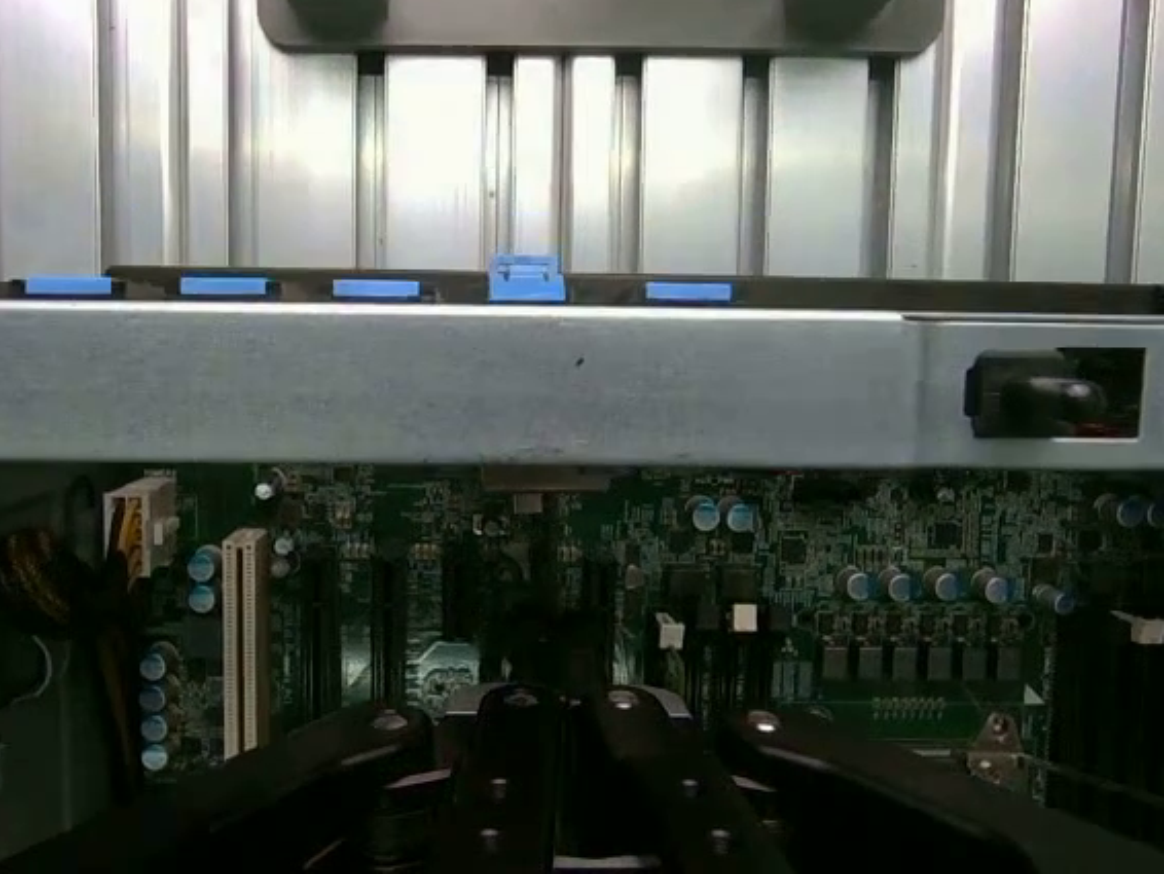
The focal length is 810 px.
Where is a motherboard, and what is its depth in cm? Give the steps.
Pixel: (887, 605)
Opposite edges: (147, 623), (1056, 623)
Apparent span = 1056 - 147 = 909 px
Physical span ~ 27.2 cm
Depth = focal length * physical span / apparent span = 810 * 27.2 / 909 = 24.2 cm
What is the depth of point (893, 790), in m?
0.087
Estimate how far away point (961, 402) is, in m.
0.087
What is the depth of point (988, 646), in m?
0.240
